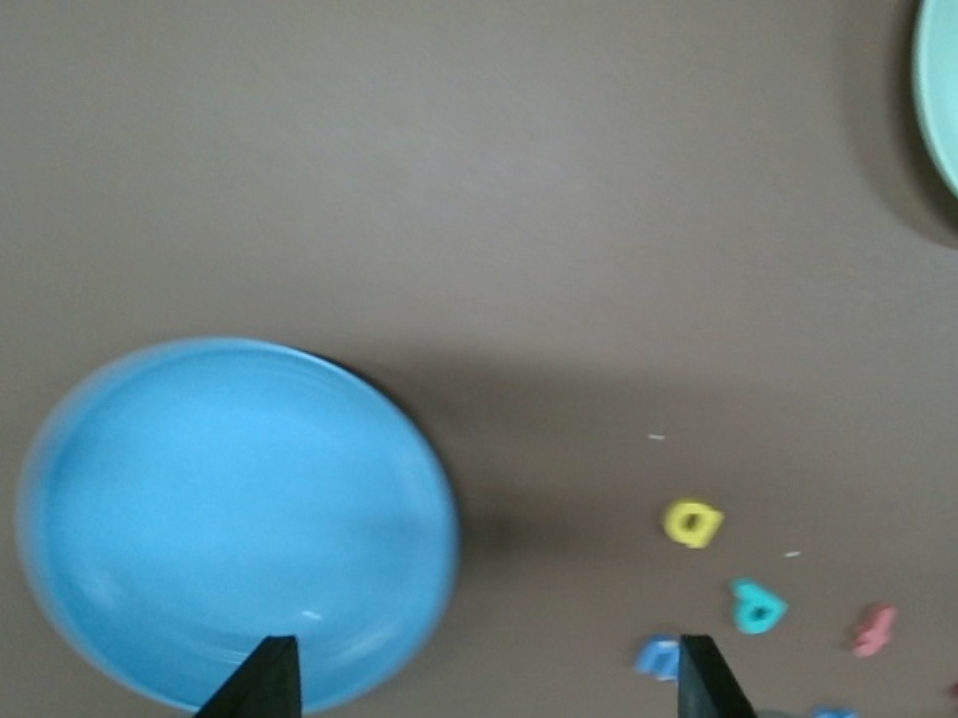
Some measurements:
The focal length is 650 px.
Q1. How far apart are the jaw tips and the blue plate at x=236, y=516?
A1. Something like 8.5 inches.

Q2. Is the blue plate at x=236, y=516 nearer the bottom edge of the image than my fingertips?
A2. No.

